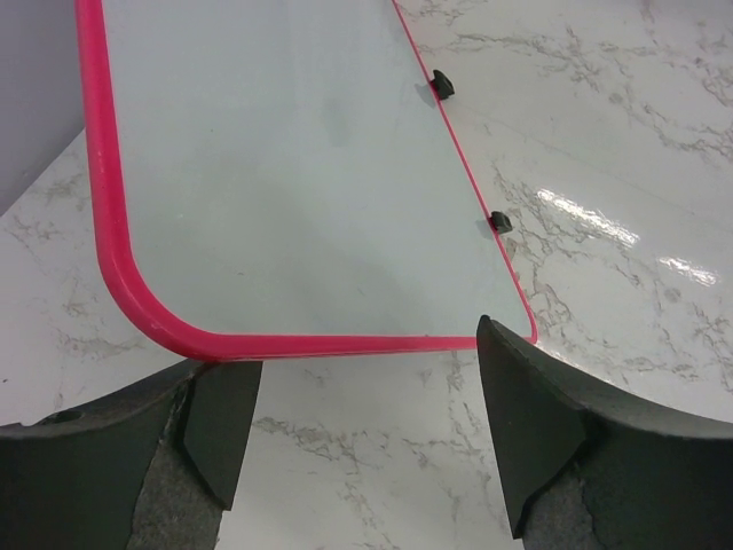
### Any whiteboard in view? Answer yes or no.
Yes.

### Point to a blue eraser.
No blue eraser in this image.

